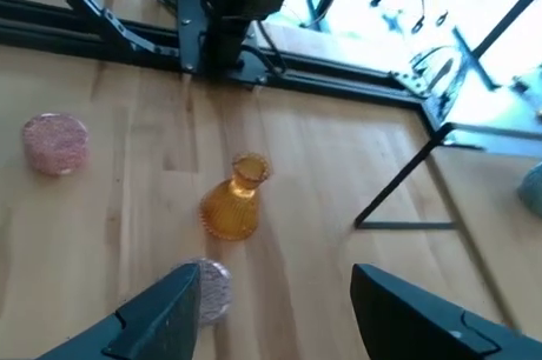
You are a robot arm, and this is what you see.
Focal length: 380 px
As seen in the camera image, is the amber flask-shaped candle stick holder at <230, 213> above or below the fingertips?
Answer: The amber flask-shaped candle stick holder at <230, 213> appears above the fingertips in the camera image.
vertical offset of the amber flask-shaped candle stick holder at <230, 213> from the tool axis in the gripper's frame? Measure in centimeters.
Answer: It's 9.1 cm down in the gripper's frame.
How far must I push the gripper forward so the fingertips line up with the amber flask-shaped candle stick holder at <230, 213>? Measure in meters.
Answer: About 0.291 m.
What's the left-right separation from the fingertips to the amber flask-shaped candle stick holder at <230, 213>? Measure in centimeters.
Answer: It's 2.9 cm to the left.
